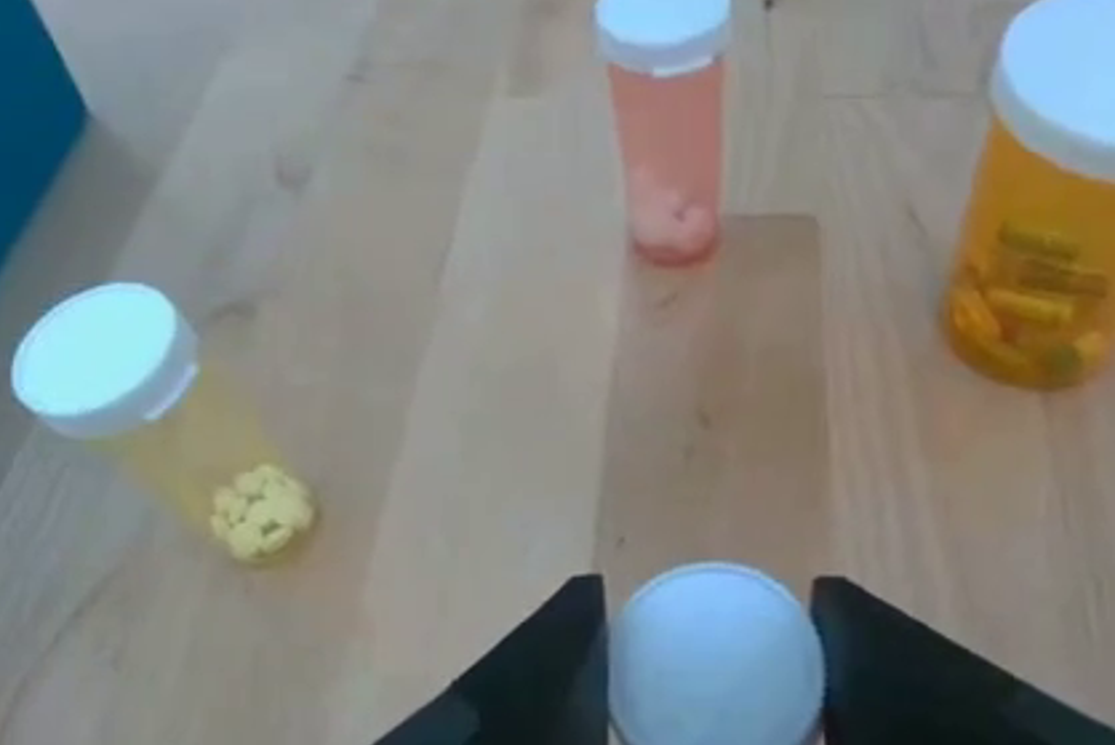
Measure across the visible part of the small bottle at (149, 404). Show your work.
Actual size ~ 6.3 cm
Opposite edges: (54, 309), (292, 547)
Apparent size = sqrt((292 - 54)**2 + (547 - 309)**2) = 337 px
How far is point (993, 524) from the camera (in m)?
0.172
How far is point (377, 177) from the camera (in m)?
0.242
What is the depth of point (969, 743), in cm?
6.5
